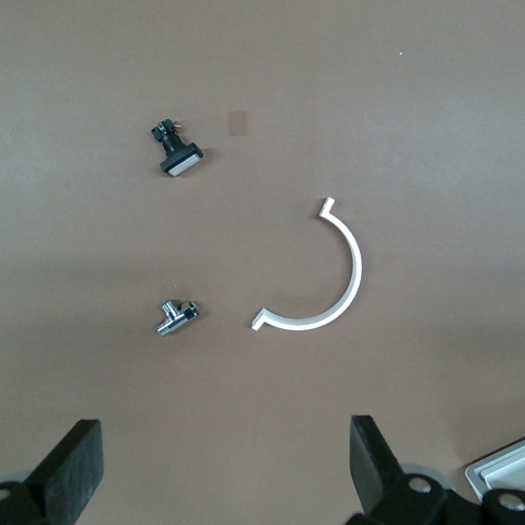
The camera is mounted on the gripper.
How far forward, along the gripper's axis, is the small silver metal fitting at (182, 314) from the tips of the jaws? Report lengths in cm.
approximately 38.6 cm
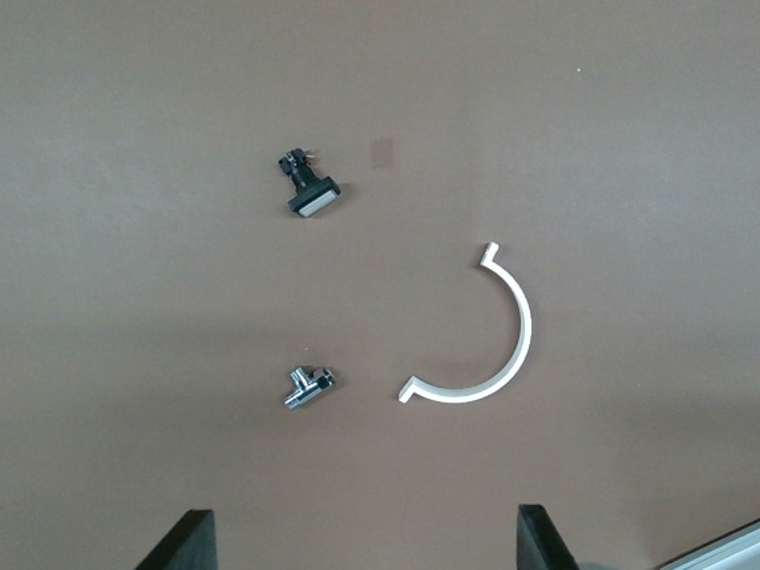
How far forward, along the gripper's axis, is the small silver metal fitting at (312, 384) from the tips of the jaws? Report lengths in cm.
approximately 38.9 cm
